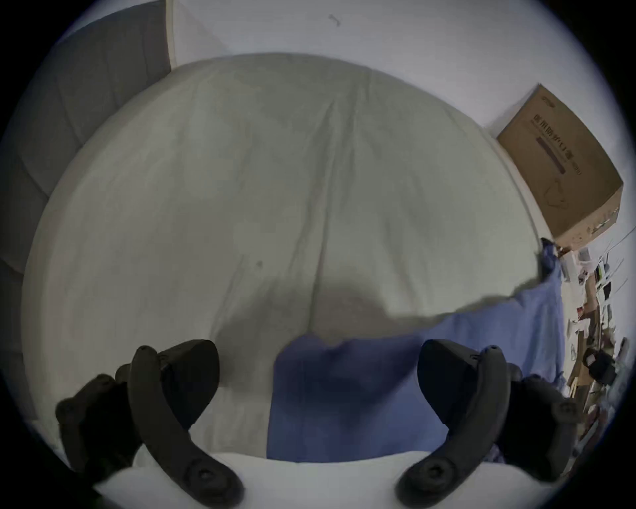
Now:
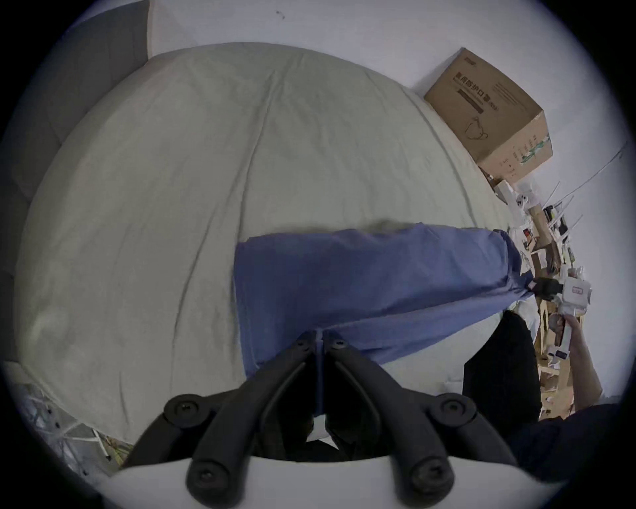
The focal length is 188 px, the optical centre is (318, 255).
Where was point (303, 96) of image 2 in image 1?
[404, 185]
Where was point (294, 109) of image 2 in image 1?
[396, 247]
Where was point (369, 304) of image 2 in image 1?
out of view
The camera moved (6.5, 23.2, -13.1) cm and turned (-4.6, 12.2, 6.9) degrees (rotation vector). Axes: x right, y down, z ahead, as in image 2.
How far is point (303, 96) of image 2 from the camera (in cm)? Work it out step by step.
Match in image 1: (404, 185)
Lens distortion: too large to triangulate
Estimated depth ≈ 28.6 cm
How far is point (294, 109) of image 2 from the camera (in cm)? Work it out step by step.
Match in image 1: (396, 247)
Lens distortion: too large to triangulate
Estimated depth ≈ 26.0 cm
